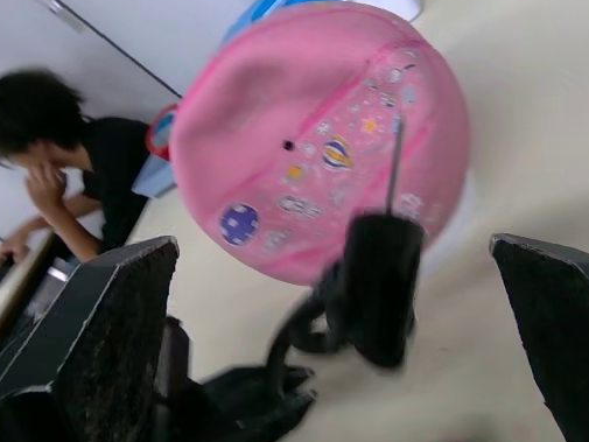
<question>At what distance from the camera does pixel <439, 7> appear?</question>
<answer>Roughly 452 mm.</answer>
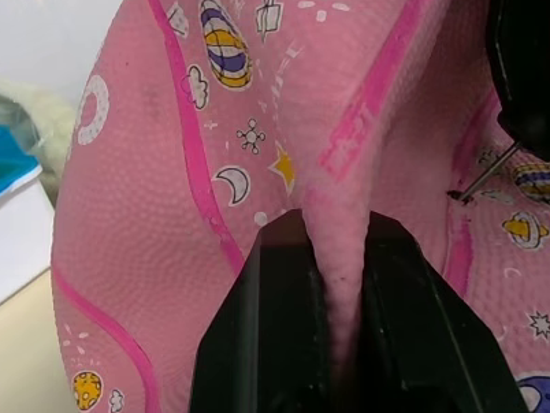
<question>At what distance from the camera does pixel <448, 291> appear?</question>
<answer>Roughly 68 mm.</answer>
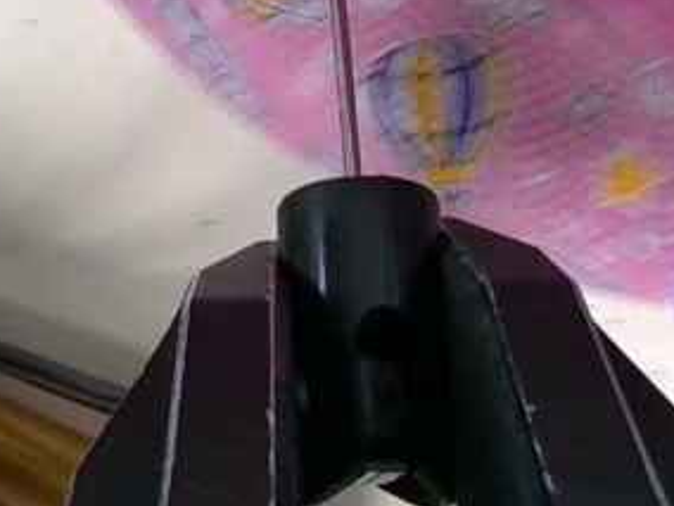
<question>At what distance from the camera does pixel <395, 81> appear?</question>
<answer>Roughly 136 mm.</answer>
